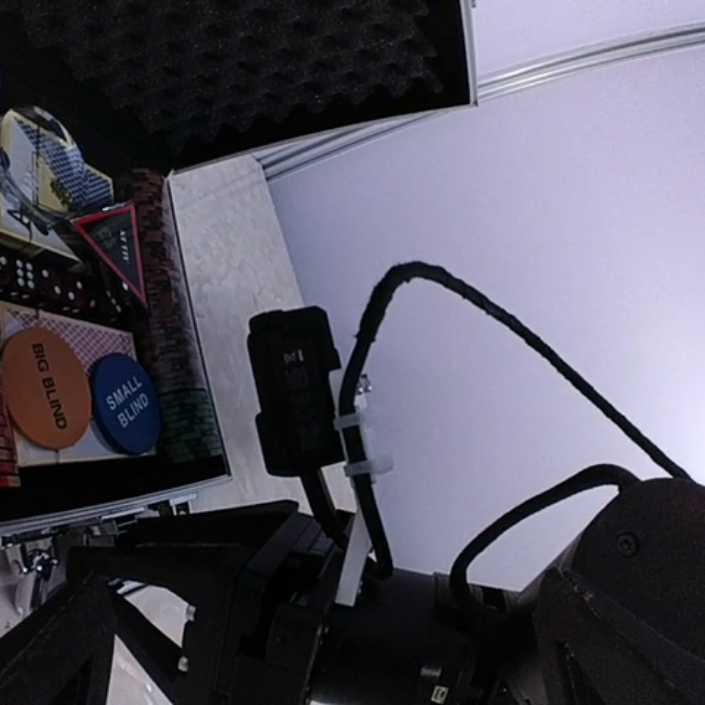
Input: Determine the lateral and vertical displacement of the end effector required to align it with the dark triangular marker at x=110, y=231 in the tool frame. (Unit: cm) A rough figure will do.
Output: 10 cm to the left; 4 cm up.
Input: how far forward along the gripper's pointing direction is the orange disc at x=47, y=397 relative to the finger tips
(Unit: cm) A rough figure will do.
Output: About 9 cm.
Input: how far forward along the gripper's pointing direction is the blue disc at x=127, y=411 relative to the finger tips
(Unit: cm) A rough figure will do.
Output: About 13 cm.
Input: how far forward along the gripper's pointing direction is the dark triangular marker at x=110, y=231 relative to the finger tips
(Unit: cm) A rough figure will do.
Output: About 19 cm.
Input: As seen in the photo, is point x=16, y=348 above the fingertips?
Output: Yes.
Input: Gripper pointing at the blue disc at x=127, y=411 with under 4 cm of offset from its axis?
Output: No.
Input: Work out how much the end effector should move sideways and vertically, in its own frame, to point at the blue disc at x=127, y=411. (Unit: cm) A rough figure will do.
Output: 9 cm to the left; 4 cm down.
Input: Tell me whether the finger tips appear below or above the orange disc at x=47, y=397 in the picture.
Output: Below.
